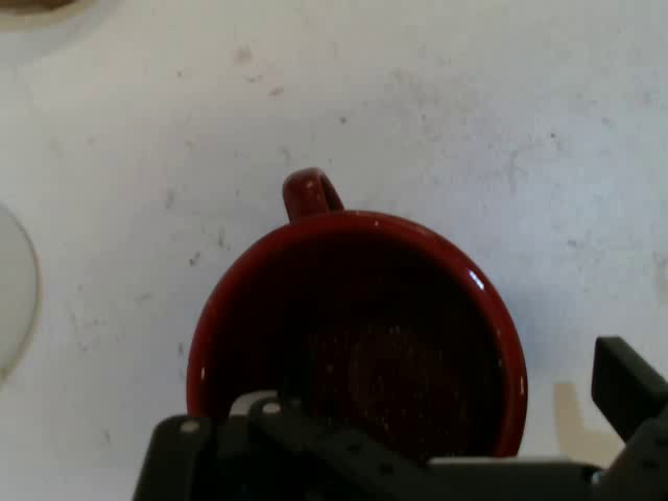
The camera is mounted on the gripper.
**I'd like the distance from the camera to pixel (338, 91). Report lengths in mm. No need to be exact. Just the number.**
290

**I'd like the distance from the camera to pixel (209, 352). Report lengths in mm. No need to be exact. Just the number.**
192

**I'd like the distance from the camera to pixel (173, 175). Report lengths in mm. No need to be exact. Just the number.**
304

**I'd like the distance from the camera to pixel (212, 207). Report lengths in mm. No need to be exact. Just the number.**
296

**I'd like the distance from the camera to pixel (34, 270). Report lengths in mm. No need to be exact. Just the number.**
311

